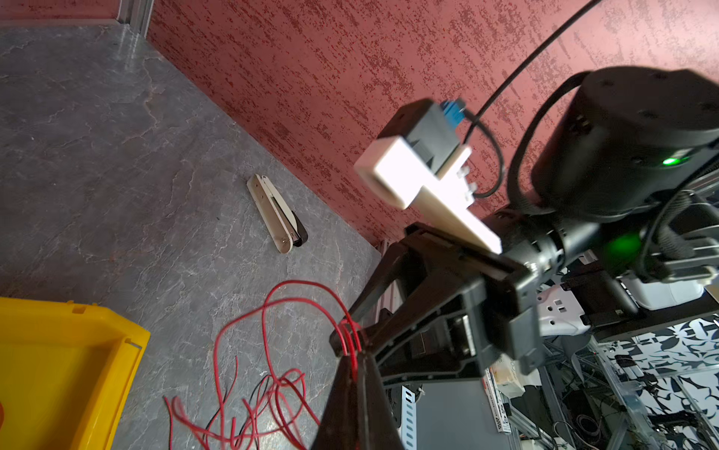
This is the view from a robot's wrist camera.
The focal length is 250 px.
Question: So which is further, the point at [445, 409] or the point at [249, 230]?
Answer: the point at [445, 409]

Question: How far does the camera sit from the point at [129, 376]?
Answer: 9.3 inches

Question: From the camera, how far is the point at [449, 70]?
Answer: 19.2 inches

Question: What is the Euclidean distance between the point at [287, 223] and the point at [249, 230]?
Answer: 2.7 inches

Question: The point at [75, 149] is how far from the camera?
Answer: 12.8 inches

